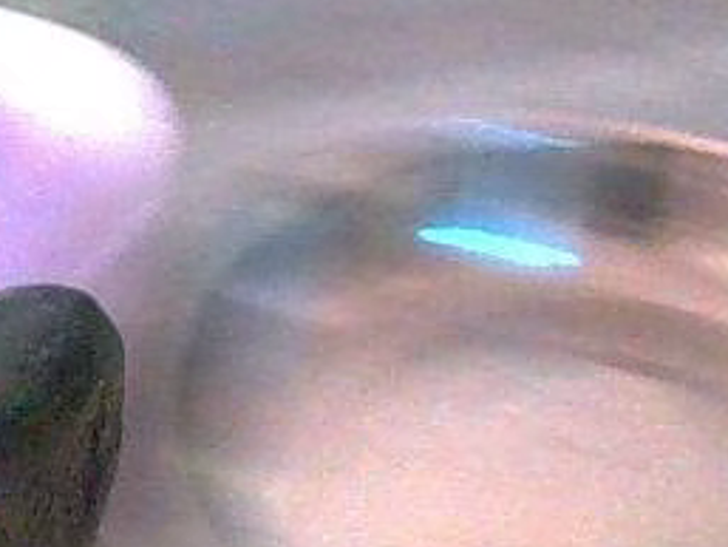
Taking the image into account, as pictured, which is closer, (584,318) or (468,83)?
(584,318)

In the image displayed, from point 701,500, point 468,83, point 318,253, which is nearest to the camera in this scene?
point 701,500

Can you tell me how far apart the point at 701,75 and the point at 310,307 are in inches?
7.15

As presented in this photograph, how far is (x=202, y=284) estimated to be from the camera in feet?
0.65

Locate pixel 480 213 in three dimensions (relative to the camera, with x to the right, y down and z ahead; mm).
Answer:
(23, -12, 227)

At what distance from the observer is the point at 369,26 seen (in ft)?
1.23

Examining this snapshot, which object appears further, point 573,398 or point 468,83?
point 468,83

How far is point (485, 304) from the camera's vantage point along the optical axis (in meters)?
0.22

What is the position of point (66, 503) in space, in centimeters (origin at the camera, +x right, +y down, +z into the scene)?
(-2.2, 1.7, 8.7)

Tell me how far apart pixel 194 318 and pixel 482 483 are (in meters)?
0.06

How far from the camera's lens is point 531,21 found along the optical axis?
380 millimetres

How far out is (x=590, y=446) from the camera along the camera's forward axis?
0.20 meters

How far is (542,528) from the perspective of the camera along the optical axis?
18.0cm

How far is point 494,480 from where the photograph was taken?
0.19 metres

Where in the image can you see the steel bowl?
(545, 463)

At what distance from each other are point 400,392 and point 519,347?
26 millimetres

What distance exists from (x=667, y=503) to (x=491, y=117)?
15.2 cm

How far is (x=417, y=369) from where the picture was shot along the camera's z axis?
20.7 cm
